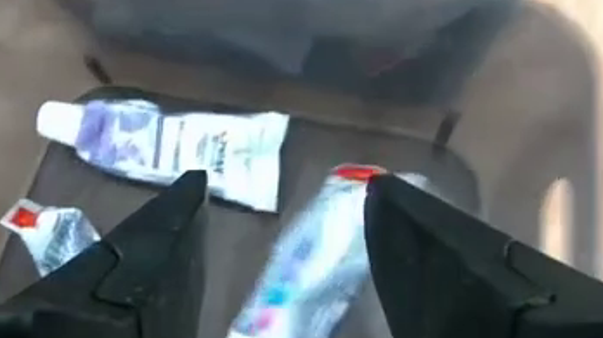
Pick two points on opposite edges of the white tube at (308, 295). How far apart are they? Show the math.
Physical span: about 3.0 cm
Edges: (264, 267), (341, 316)
Span in pixels = sqrt((341 - 264)^2 + (316 - 267)^2) = 91 px
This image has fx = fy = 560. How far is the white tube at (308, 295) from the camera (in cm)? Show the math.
Depth = focal length * physical span / span in pixels = 560 * 3.0 / 91 = 18.5 cm
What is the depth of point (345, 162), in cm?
21.8
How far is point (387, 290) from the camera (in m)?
0.091
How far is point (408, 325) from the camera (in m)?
0.083
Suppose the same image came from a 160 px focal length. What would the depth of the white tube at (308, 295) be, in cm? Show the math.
Depth = focal length * physical span / span in pixels = 160 * 3.0 / 91 = 5.3 cm
